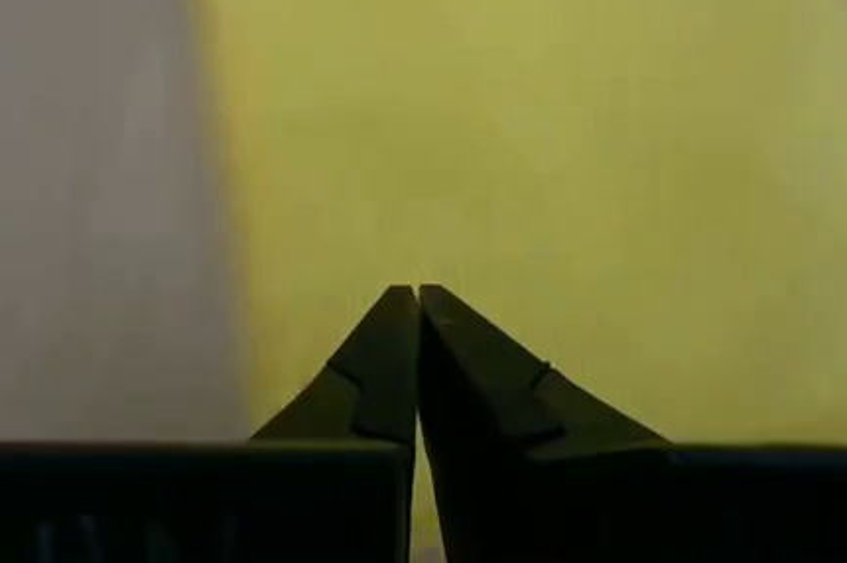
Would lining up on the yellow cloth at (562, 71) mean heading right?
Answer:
Yes
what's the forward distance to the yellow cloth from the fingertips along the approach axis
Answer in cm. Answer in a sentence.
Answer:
The gripper's remaining advance to be level with the yellow cloth is 5.8 centimetres.
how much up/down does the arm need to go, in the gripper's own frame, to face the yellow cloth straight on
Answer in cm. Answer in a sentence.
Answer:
In the wrist view, the vertical jog that puts the tool tip in line with the yellow cloth is 3.6 centimetres up.
